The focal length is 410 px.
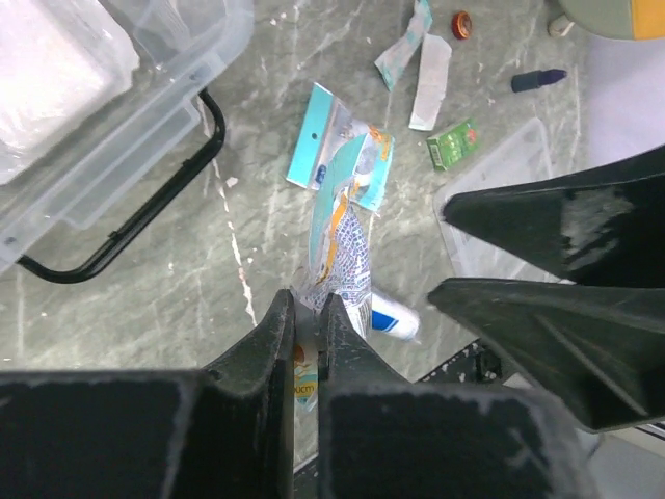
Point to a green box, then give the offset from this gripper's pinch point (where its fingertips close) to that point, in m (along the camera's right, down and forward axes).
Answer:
[454,143], offset (0.121, -0.126, 0.255)

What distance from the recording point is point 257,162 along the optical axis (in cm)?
30.3

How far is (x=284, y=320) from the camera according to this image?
0.364ft

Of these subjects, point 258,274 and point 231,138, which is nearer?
point 231,138

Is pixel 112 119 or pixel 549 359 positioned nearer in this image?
pixel 549 359

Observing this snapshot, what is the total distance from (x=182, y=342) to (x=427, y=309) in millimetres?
262

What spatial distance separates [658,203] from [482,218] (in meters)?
0.06

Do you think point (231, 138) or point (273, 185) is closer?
point (231, 138)

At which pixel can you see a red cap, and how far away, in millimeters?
[461, 23], 410 millimeters

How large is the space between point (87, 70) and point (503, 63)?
0.43 meters

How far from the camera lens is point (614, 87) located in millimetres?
630

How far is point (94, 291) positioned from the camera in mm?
250

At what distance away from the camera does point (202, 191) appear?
0.28 metres

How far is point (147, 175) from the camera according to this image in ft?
0.85

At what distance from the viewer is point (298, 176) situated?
12.40 inches

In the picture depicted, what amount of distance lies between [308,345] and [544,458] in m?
0.12

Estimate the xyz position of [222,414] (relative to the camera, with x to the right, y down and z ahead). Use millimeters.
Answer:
(-13, 19, 47)

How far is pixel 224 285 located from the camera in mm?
300

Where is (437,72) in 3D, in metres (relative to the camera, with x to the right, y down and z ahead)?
(0.101, -0.170, 0.383)

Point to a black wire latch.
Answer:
[135, 218]
